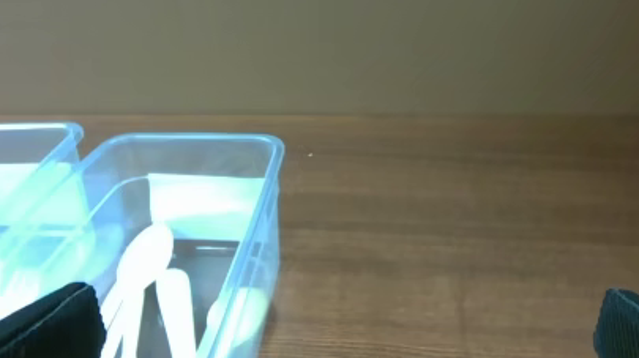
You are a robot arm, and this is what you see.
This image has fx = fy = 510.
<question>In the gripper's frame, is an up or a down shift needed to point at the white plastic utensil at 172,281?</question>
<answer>Down.</answer>
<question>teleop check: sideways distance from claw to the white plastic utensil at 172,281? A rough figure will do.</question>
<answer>Left: 12 cm.</answer>
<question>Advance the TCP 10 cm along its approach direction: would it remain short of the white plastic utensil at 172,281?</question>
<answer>Yes.</answer>
